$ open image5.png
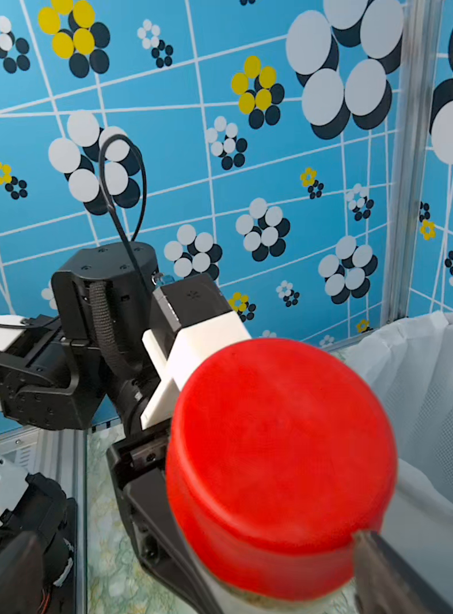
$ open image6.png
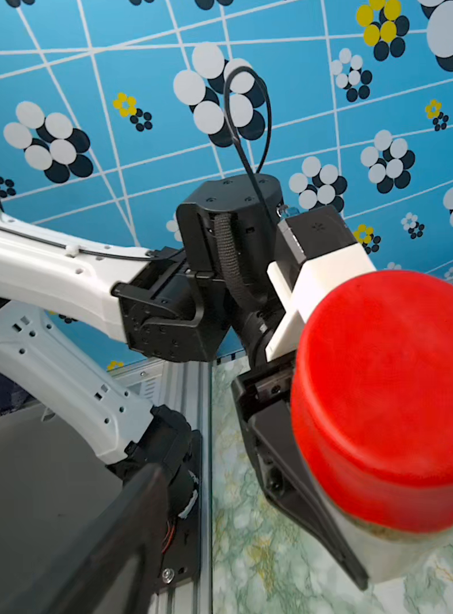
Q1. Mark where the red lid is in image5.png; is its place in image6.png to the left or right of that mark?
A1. right

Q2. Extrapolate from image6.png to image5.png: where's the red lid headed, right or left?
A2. left

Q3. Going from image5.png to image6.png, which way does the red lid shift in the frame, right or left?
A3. right

